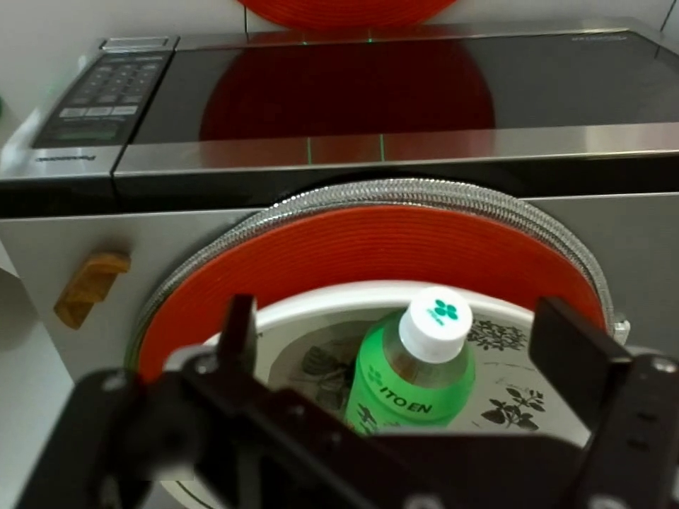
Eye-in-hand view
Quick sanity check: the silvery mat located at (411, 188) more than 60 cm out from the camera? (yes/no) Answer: No
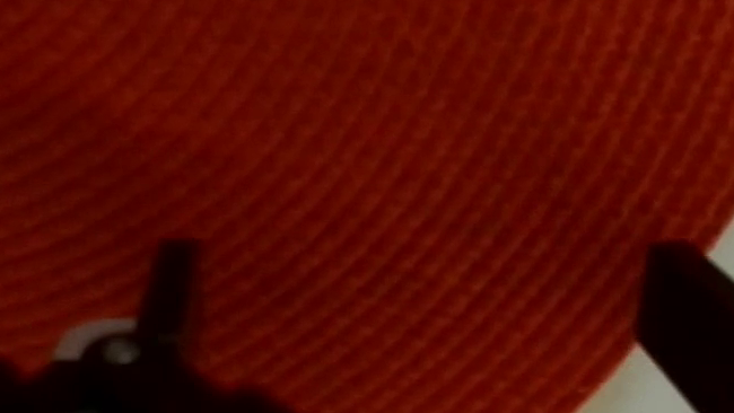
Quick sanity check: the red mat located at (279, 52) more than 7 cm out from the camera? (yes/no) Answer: Yes
